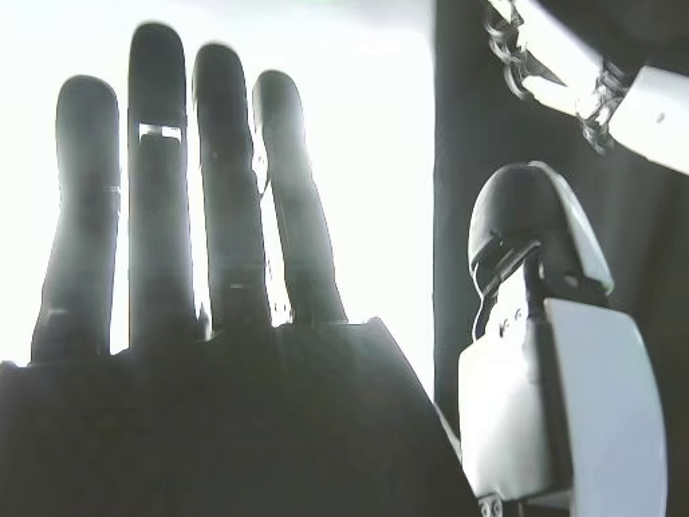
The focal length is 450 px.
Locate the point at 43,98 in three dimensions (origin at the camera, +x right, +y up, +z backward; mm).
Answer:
(-229, 122, -332)

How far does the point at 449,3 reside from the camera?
50.9 centimetres

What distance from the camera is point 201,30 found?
14.93 inches

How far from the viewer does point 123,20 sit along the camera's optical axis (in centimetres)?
34.8

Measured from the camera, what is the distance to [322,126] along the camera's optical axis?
45.9cm

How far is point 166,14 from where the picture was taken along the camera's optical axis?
14.25 inches

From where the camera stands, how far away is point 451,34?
520mm

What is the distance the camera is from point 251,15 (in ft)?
1.305

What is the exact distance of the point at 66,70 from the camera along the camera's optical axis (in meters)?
0.335

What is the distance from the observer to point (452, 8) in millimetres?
513
